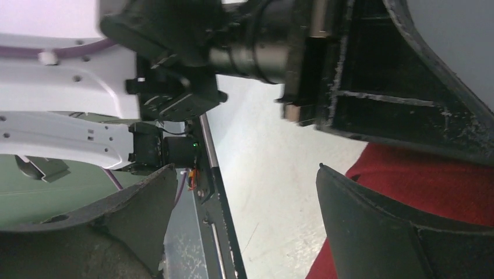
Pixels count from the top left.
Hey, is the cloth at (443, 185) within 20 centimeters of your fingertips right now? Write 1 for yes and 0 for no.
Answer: 1
